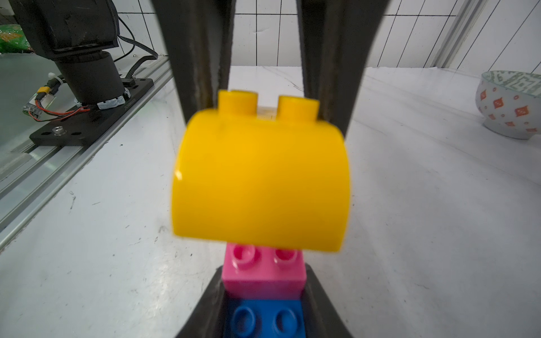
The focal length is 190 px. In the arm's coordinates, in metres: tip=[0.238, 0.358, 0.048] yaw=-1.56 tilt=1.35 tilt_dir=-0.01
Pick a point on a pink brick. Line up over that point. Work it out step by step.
Pink brick: at (264, 271)
Going straight down, the gripper lands at: (259, 301)
Error right in the image ≈ -0.002 m
Error up in the image ≈ -0.010 m (as if seen from straight overhead; perspective puts the point's pixel above the landing spot)
Image right, in the arm's axes = (cos(yaw), sin(yaw)) = (cos(-1.56), sin(-1.56)) = (0.011, -1.000)
Image up, in the arm's axes = (-sin(yaw), cos(yaw)) = (1.000, 0.011)
Move = error right · image right + error up · image up = -0.002 · (0.011, -1.000) + (-0.010) · (1.000, 0.011) = (-0.010, 0.002) m
New position = tip + move = (0.238, 0.358) + (-0.010, 0.002) = (0.228, 0.360) m
Length of the move = √((-0.010)² + 0.002²) = 0.010 m
Lined up already (within 0.02 m)? 0.010 < 0.02, so yes
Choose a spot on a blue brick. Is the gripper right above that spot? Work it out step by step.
Blue brick: at (264, 318)
Going straight down, the gripper lands at: (259, 301)
Error right in the image ≈ -0.001 m
Error up in the image ≈ -0.019 m
Image right, in the arm's axes = (cos(yaw), sin(yaw)) = (cos(-1.56), sin(-1.56)) = (0.011, -1.000)
Image up, in the arm's axes = (-sin(yaw), cos(yaw)) = (1.000, 0.011)
Move = error right · image right + error up · image up = -0.001 · (0.011, -1.000) + (-0.019) · (1.000, 0.011) = (-0.019, 0.001) m
New position = tip + move = (0.238, 0.358) + (-0.019, 0.001) = (0.219, 0.359) m
Length of the move = √((-0.019)² + 0.001²) = 0.019 m
Lined up (within 0.02 m)? 0.019 < 0.02, so yes
